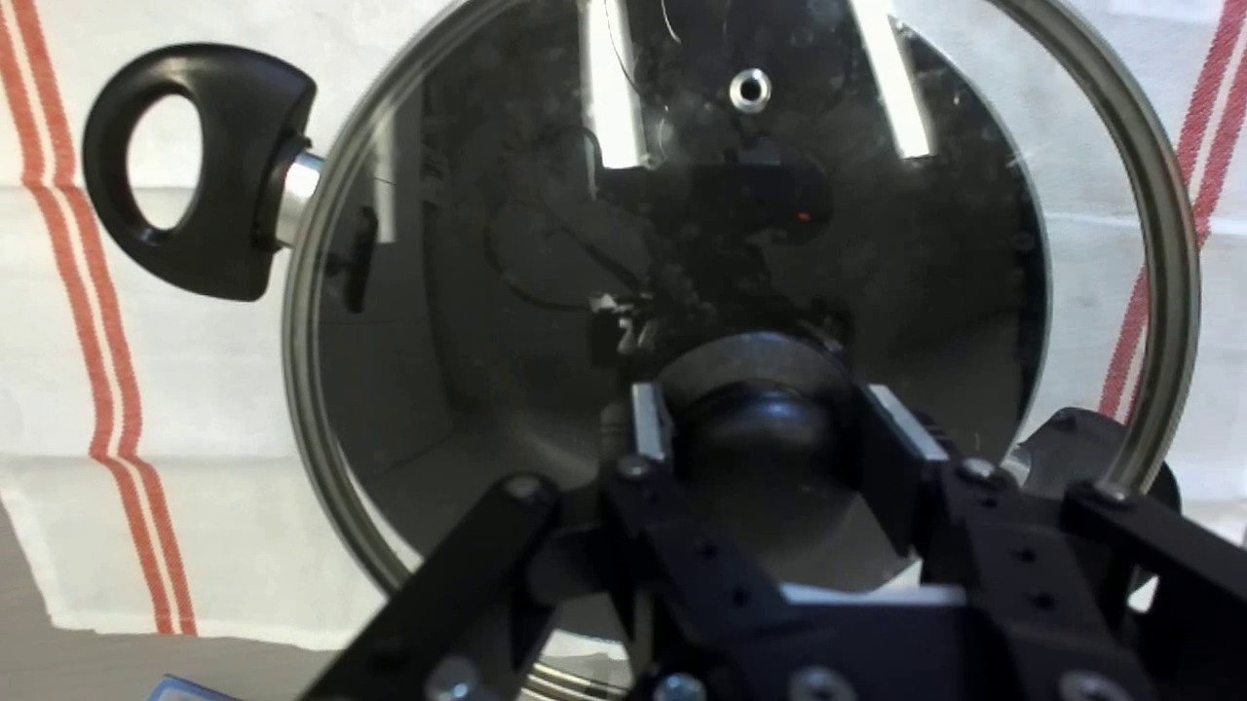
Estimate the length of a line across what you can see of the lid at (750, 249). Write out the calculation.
Actual span ≈ 25.0 cm
Opposite edges: (287, 315), (1182, 189)
Span in pixels = sqrt((1182 - 287)^2 + (315 - 189)^2) = 904 px
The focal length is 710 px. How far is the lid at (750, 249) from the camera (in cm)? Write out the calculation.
Depth = focal length * actual span / span in pixels = 710 * 25.0 / 904 = 19.6 cm
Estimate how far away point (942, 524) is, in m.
0.112
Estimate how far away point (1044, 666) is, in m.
0.076
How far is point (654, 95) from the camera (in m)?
0.186
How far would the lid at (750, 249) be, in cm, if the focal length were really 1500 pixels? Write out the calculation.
Depth = focal length * actual span / span in pixels = 1500 * 25.0 / 904 = 41.5 cm
